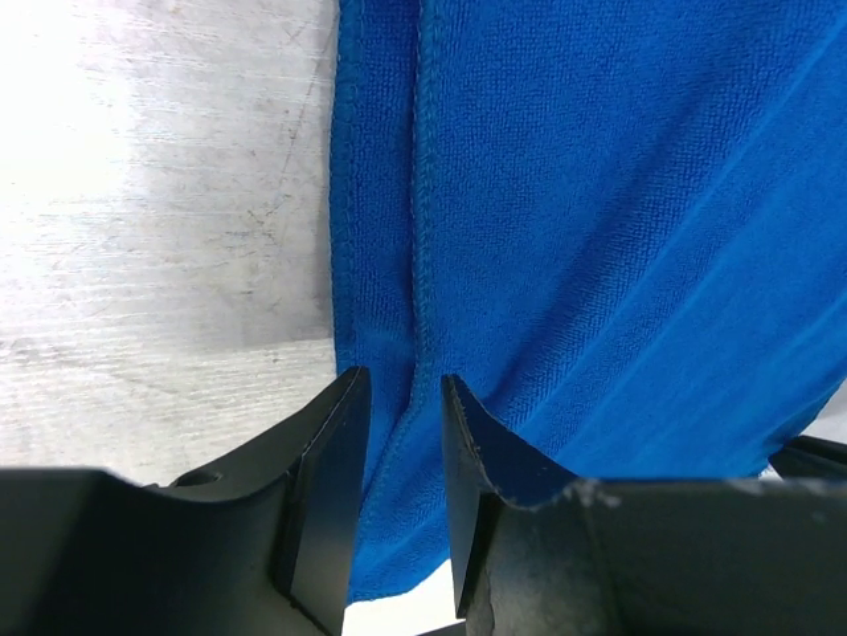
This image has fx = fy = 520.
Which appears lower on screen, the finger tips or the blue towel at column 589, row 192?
The finger tips.
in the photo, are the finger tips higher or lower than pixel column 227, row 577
Higher.
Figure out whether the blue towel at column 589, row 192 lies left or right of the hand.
Right.
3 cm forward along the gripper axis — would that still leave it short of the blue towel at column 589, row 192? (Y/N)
Y.
